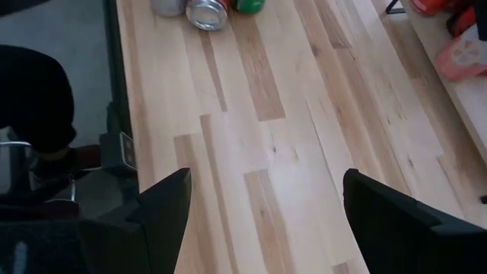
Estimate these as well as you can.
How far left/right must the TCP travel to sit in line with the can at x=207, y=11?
72 mm left
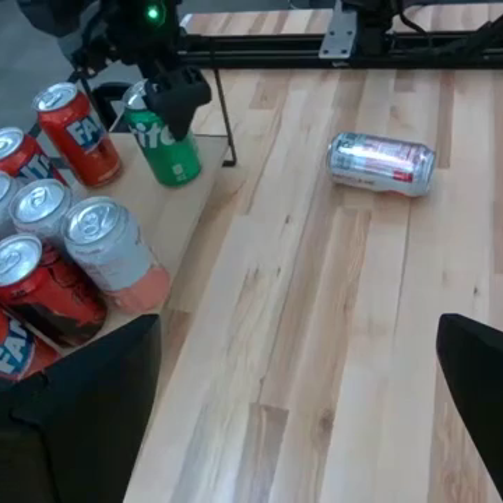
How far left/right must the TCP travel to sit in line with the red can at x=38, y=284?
200 mm left
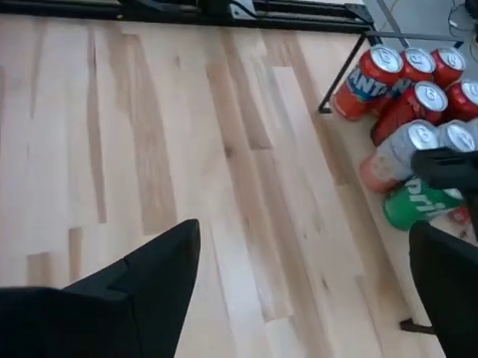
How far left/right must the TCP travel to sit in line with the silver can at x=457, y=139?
243 mm right
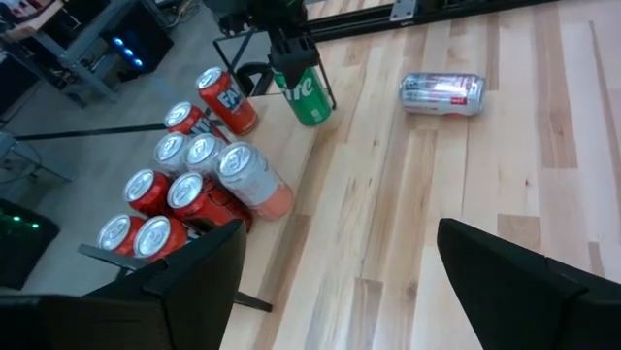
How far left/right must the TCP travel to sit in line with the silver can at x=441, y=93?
186 mm right
